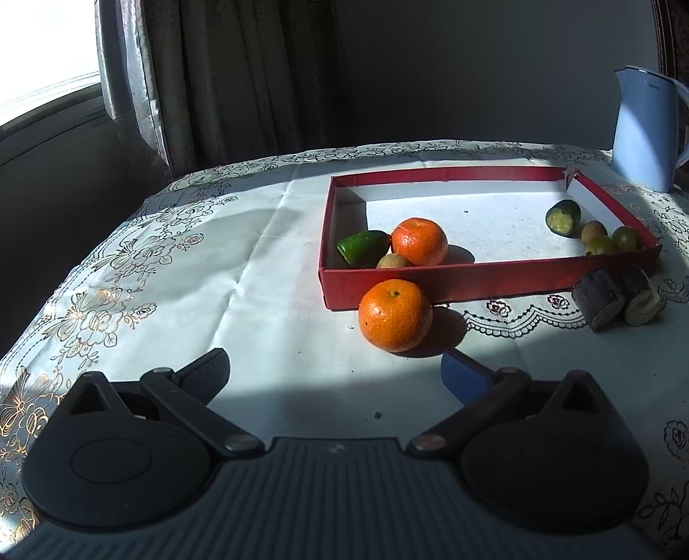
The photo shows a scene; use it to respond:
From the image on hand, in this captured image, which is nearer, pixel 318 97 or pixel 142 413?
pixel 142 413

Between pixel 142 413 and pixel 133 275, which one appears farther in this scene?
pixel 133 275

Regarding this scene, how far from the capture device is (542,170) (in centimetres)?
32.7

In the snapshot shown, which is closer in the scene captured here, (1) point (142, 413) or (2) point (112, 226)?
(1) point (142, 413)

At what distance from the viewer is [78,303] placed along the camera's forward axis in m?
0.264

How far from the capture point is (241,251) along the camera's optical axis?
30.5 cm

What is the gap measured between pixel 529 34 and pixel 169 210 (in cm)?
136.6

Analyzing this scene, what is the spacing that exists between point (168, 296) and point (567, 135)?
1465mm

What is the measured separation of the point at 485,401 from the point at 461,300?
0.146m

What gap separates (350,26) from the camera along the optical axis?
99.7 centimetres

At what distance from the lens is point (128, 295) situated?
26.7 centimetres

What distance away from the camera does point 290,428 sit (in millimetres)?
151

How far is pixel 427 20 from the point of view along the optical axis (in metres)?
0.912

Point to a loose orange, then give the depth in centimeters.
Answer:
[395, 315], 16.9 centimeters

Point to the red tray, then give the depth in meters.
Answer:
(474, 279), 0.197 meters

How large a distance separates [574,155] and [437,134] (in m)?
0.748

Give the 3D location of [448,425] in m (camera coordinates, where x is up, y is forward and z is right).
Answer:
(-0.036, 0.066, 0.026)

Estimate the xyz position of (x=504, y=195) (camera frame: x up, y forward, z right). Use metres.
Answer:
(0.092, 0.336, 0.200)

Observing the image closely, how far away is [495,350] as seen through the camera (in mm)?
174
